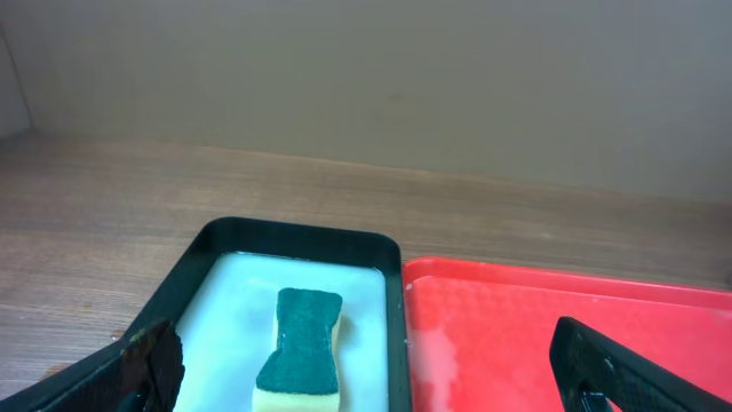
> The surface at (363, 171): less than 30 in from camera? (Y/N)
Y.
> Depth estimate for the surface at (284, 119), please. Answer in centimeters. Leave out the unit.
58
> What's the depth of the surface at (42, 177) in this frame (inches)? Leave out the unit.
18
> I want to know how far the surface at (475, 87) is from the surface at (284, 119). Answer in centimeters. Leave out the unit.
29
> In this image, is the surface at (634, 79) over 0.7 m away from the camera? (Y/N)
N.
